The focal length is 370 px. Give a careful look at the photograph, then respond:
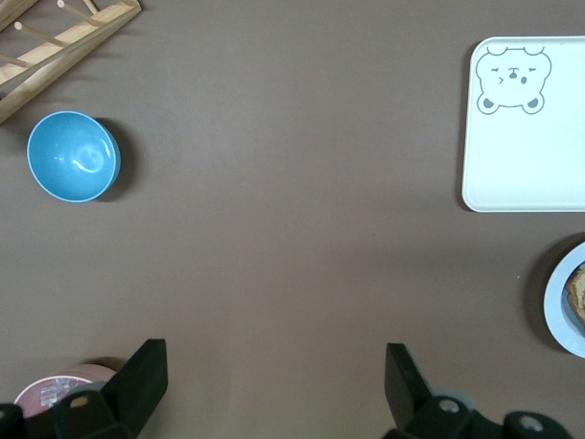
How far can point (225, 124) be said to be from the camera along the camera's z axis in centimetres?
59.6

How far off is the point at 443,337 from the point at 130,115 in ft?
2.110

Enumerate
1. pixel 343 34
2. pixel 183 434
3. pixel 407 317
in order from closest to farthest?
pixel 343 34 → pixel 407 317 → pixel 183 434

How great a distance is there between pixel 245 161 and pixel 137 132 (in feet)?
0.588

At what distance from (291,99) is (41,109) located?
0.403 metres

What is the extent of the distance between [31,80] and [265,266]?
467mm

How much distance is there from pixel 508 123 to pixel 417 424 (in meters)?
0.604

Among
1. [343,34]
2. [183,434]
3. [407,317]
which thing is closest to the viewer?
[343,34]

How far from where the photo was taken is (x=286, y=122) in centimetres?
59.2

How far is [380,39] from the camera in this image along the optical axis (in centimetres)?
56.7

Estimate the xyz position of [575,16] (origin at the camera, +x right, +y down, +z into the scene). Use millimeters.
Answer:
(426, -305, 551)

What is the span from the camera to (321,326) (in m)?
0.643

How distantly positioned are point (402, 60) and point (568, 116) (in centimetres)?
27.6

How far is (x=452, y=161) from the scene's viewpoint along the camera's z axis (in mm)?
591

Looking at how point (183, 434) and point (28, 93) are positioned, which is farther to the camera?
point (183, 434)

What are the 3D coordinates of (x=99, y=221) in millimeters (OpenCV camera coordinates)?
(-325, 4, 629)

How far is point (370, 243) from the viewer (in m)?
0.617

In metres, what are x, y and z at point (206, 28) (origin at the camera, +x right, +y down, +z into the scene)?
(-0.132, -0.295, 0.575)

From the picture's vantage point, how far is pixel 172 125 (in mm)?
600

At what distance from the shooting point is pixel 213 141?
601 millimetres

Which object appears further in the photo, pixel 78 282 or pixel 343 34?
pixel 78 282

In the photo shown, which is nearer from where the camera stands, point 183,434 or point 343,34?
point 343,34

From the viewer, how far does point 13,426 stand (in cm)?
9.9
